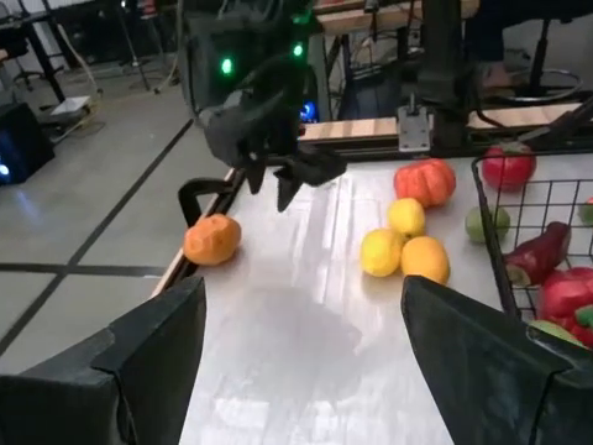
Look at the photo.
[INFO] wrist-cam end effector alignment to the red bell pepper seen at 588,300: Right: 27 centimeters, down: 12 centimeters
[INFO] gap fingertips the yellow fruit seen at 424,255: 37 centimeters
[INFO] depth to the red bell pepper seen at 588,300: 34 centimeters
